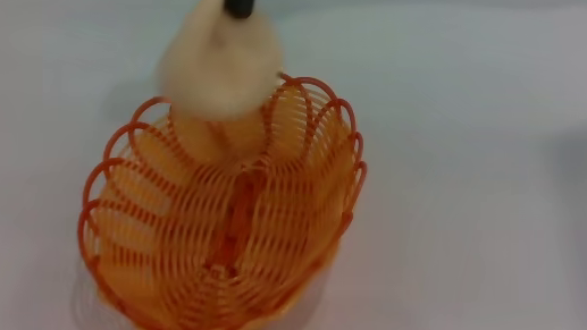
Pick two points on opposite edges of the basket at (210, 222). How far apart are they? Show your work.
Physical size ≈ 13.8 cm
Edges: (79, 239), (360, 188)
Size in the image = √((360 − 79)² + (239 − 188)²) = 286 px
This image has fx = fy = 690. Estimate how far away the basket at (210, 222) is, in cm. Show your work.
Depth = focal length × physical size ÷ size in the image = 690 × 13.8 ÷ 286 = 33.3 cm
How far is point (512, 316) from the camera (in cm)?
31.6
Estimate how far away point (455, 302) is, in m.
0.324
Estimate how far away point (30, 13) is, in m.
0.605
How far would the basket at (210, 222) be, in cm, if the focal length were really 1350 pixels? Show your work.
Depth = focal length × physical size ÷ size in the image = 1350 × 13.8 ÷ 286 = 65.1 cm
